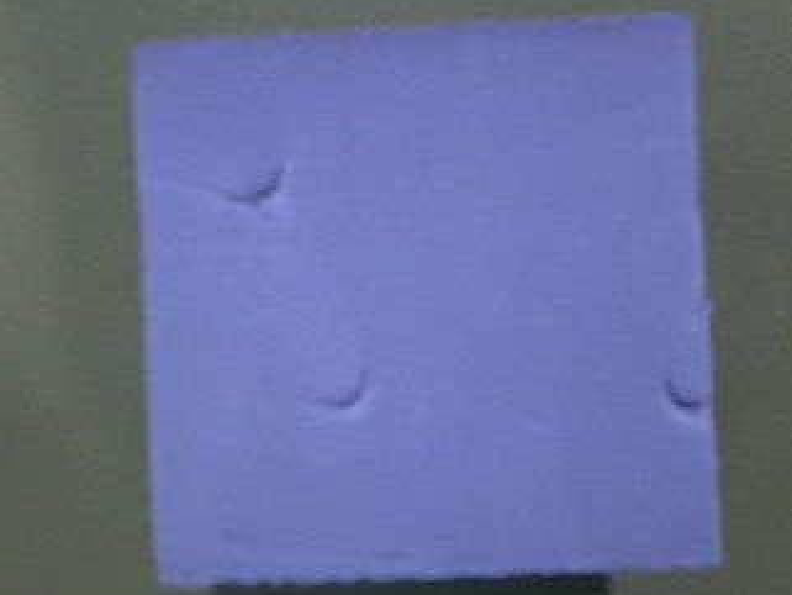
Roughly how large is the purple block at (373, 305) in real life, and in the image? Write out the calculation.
Actual size: about 6.0 cm
Endpoints: (145, 316), (705, 290)
Size in pixels = sqrt((705 - 145)^2 + (316 - 290)^2) = 561 px
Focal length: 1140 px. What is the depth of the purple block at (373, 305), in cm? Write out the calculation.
Distance = focal length * actual size / size in pixels = 1140 * 6.0 / 561 = 12.2 cm
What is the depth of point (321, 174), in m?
0.123
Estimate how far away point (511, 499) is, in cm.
12.2
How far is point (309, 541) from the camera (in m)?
0.123
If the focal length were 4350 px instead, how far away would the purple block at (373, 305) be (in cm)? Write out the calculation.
Distance = focal length * actual size / size in pixels = 4350 * 6.0 / 561 = 46.5 cm
